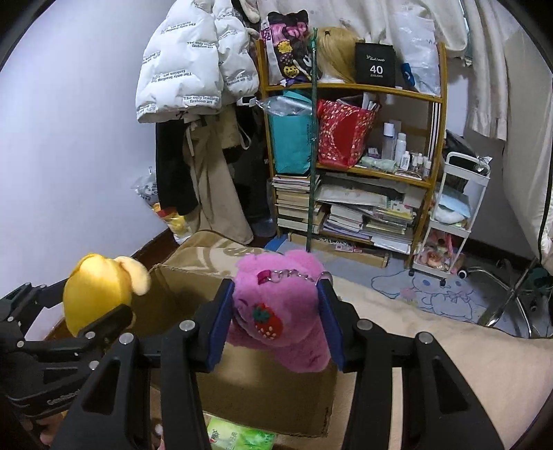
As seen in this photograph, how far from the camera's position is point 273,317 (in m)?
0.092

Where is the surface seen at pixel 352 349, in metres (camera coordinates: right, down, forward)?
(0.027, 0.042, 0.063)

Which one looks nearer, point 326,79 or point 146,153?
point 326,79

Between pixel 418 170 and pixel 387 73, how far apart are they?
394 mm

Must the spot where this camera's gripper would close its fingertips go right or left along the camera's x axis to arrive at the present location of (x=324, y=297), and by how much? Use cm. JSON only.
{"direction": "right", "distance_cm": 2.1}

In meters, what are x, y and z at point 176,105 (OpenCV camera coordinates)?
(-0.298, -0.369, 0.508)

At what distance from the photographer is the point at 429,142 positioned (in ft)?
2.319

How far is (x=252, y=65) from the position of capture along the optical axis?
622 millimetres

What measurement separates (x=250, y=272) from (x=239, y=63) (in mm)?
774

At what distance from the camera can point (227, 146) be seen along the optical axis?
880 mm

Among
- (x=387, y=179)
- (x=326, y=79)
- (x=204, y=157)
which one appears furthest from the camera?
(x=204, y=157)

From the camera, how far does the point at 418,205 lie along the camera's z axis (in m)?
0.760

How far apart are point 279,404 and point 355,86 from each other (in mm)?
843

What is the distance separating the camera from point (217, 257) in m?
0.452

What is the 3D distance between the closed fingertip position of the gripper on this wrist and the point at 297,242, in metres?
0.967

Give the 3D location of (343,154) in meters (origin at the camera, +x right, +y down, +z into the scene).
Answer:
(0.256, -0.283, 0.747)

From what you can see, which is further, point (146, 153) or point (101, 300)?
point (146, 153)

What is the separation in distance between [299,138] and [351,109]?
0.221m

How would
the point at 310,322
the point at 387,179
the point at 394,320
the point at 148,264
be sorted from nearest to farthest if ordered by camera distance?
the point at 310,322, the point at 394,320, the point at 387,179, the point at 148,264

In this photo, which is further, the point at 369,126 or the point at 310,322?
the point at 369,126

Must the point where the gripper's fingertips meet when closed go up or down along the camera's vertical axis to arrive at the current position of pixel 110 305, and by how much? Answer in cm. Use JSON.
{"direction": "down", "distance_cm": 2.1}

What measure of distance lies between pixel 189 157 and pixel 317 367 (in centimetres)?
91.1

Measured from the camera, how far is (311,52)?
0.568m

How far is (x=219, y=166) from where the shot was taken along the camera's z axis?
0.898 meters

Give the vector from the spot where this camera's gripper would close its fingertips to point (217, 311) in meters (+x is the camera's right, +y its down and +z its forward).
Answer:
(-0.026, -0.002, -0.047)

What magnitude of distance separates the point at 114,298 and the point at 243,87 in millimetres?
766

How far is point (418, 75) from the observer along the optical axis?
1.486 feet
